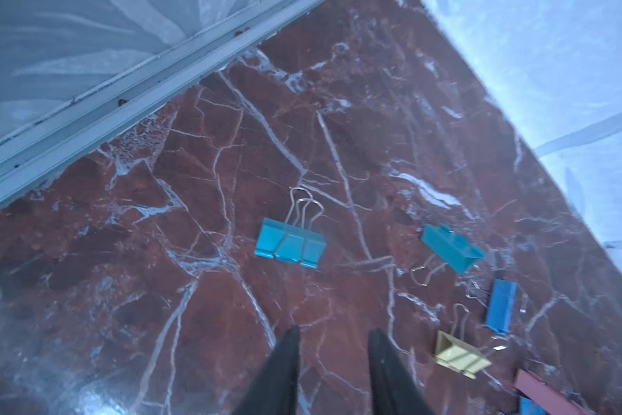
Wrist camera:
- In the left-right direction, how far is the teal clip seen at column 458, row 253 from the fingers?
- 11.0 centimetres right, approximately.
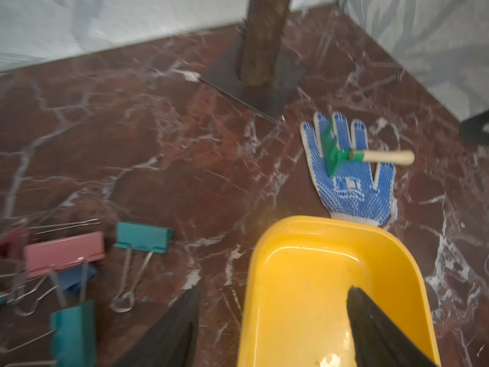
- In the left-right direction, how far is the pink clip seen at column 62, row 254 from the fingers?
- 19.2 centimetres left, approximately.
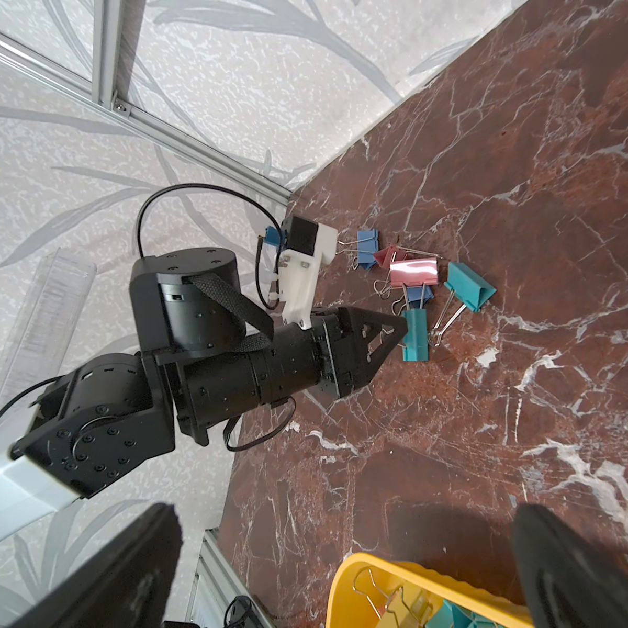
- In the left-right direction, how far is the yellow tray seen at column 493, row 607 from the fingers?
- 8.5 centimetres right, approximately.
